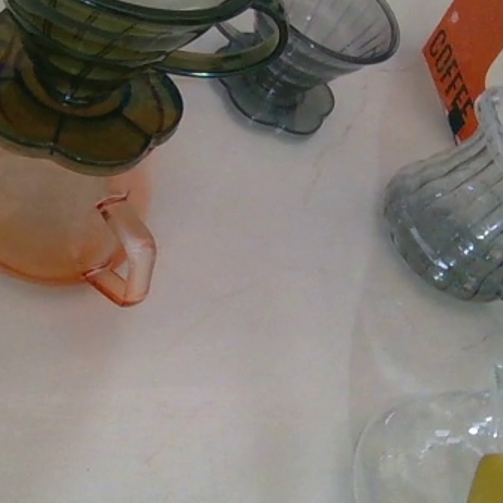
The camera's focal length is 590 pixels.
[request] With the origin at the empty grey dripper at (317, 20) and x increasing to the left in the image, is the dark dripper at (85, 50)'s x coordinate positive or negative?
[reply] Positive
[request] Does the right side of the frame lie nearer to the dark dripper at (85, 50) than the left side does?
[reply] No
